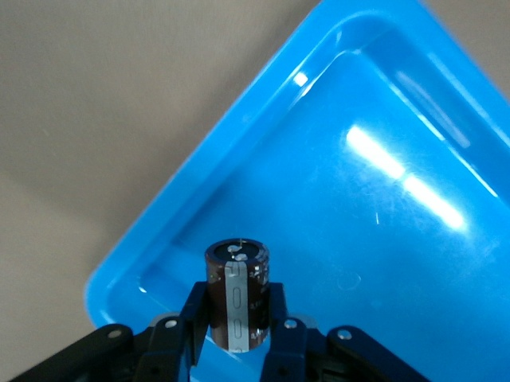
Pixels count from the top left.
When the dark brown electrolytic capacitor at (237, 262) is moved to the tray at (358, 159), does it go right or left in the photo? right
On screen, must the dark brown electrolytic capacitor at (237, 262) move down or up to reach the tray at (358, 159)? up
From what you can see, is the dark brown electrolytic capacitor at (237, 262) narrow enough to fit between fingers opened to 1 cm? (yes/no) no
